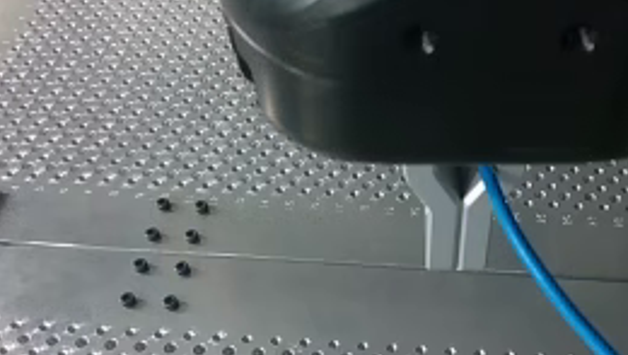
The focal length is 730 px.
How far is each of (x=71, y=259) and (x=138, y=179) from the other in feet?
0.284

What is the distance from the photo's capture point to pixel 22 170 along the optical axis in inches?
24.99

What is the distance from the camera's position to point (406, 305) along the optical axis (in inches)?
20.21

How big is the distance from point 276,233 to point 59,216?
170 mm

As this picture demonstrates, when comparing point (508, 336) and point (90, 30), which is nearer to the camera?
point (508, 336)

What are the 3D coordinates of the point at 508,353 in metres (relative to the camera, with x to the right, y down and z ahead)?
(0.131, 0.119, 0.481)

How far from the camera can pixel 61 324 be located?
526 mm

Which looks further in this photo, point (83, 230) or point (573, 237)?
point (83, 230)

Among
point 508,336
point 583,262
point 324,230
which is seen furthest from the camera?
point 324,230

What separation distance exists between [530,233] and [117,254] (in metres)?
0.312

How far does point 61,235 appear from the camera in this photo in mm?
583

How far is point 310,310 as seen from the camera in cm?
51.7

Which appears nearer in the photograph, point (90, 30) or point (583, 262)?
point (583, 262)

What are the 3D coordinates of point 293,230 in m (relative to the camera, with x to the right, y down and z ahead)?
(-0.016, 0.041, 0.568)

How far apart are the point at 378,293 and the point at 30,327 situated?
0.788ft

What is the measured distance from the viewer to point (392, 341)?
49.4cm

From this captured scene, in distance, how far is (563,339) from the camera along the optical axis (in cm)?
48.3

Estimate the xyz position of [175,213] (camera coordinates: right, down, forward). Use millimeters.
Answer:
(-107, 29, 589)

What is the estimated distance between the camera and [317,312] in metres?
0.515

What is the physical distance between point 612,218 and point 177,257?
33.5 centimetres

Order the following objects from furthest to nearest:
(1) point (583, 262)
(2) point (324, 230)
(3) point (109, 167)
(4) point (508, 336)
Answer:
(3) point (109, 167)
(2) point (324, 230)
(1) point (583, 262)
(4) point (508, 336)

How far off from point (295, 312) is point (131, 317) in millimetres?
114

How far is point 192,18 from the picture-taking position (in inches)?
30.30
